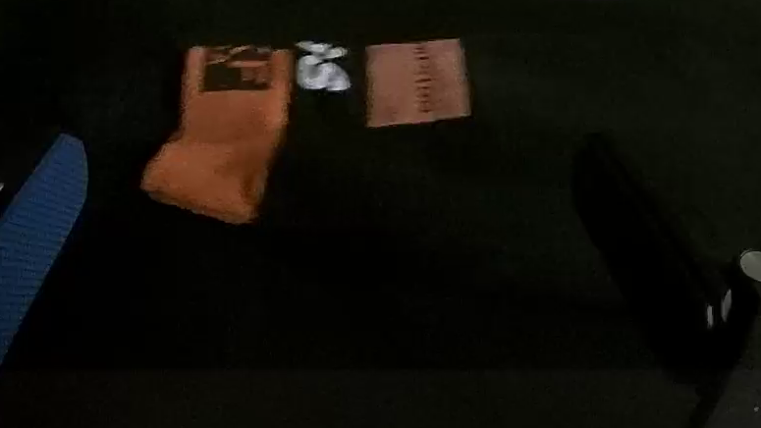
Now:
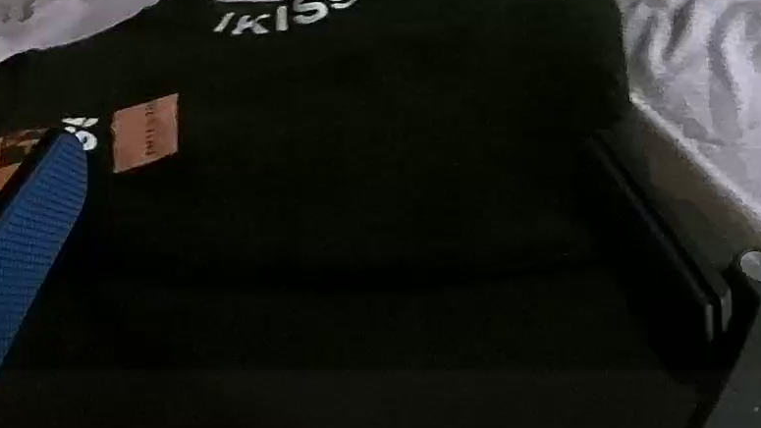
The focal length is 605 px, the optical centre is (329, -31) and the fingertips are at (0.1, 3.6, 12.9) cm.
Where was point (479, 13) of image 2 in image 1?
out of view
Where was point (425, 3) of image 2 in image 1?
[722, 0]
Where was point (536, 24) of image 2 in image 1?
out of view
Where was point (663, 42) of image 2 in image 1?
out of view
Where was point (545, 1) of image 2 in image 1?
out of view
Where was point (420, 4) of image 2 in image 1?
[717, 0]
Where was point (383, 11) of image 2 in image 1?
out of view
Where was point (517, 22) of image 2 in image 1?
out of view
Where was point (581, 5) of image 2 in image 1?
out of view
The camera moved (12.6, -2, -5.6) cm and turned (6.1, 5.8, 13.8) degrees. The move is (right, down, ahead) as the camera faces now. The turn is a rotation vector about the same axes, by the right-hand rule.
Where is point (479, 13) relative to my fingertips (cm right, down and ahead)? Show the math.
In image 1: out of view, so can't triangulate
Estimated depth ~ 32.5 cm
Right of the camera ~ 8.3 cm
Down from the camera ~ 2.4 cm
From the fingertips = (right, down, depth) - fingertips = (8.3, 2.4, 32.5) - (0.1, 3.6, 12.9) = (8.2, -1.2, 19.6) cm
Between the fingers? no
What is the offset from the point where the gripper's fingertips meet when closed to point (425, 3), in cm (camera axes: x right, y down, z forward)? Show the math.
In image 1: (722, 0)
Lens distortion: too large to triangulate
Estimated depth ~ 34.5 cm
Right of the camera = (x - centre x) * depth / focal length = (425 - 329) * 34.5 / 605 = 5.5 cm
Down from the camera = (y - centre y) * depth / focal length = (3 - (-31)) * 34.5 / 605 = 1.9 cm
From the fingertips = (right, down, depth) - fingertips = (5.5, 1.9, 34.5) - (0.1, 3.6, 12.9) = (5.4, -1.7, 21.6) cm
Between the fingers? no
